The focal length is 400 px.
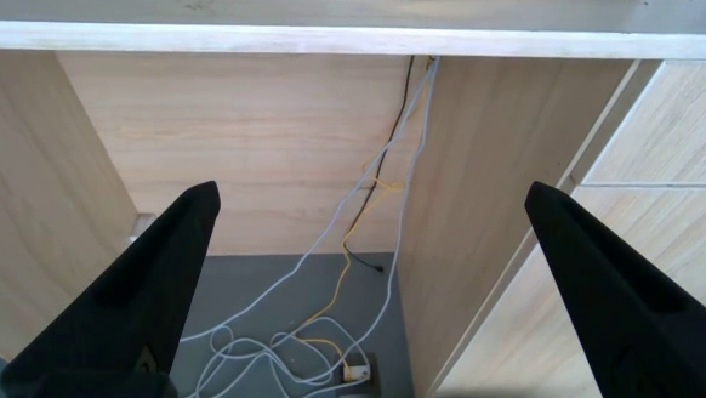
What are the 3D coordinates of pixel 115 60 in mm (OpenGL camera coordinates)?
(-486, 284, -839)

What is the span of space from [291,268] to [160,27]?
44.52 inches

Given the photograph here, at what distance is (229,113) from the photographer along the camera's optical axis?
3.052 feet

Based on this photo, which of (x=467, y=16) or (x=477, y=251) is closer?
(x=467, y=16)

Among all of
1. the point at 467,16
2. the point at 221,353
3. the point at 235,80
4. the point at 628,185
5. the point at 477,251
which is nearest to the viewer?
the point at 467,16

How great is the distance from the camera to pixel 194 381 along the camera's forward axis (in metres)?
1.072

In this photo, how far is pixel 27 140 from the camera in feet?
2.406

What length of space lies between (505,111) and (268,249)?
91.4cm

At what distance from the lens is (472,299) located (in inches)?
26.54

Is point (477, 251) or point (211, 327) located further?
point (211, 327)

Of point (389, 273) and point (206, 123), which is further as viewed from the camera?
point (389, 273)

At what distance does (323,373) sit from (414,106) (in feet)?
2.410

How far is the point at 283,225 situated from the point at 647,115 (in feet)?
3.276

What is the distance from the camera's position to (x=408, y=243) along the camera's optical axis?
1.124 meters

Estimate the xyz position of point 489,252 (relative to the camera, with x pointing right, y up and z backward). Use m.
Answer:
(0.204, -0.082, -0.610)

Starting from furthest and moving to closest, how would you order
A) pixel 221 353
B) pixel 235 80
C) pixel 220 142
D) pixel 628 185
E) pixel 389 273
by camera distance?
pixel 389 273 → pixel 221 353 → pixel 220 142 → pixel 235 80 → pixel 628 185

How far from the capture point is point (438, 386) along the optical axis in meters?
0.857

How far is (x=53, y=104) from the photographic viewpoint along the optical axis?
803mm

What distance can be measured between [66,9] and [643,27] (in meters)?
0.308

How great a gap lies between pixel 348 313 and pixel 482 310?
628mm

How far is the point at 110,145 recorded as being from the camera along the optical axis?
3.209ft

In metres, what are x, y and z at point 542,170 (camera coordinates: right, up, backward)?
(0.220, 0.032, -0.478)

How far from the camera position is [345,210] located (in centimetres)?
117.1
